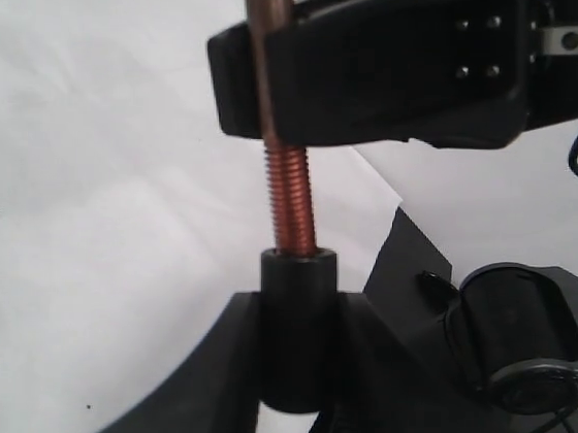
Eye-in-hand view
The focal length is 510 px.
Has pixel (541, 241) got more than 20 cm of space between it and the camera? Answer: yes
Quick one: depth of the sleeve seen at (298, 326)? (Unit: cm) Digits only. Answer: 10.6
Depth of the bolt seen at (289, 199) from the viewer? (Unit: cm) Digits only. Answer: 10.9
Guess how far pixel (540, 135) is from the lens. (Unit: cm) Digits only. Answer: 57.2
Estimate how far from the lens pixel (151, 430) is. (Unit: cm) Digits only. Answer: 6.7
